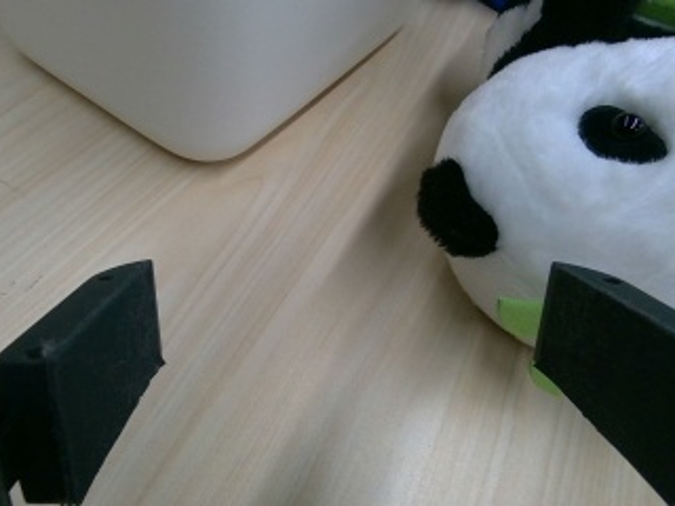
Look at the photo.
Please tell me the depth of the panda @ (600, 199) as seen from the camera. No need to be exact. 0.15 metres
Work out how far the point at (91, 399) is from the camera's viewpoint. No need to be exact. 0.07 metres
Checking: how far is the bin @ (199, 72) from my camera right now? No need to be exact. 0.19 metres
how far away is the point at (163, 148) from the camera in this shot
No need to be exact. 0.24 metres
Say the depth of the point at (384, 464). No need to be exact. 0.18 metres
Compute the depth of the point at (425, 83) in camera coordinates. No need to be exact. 0.32 metres
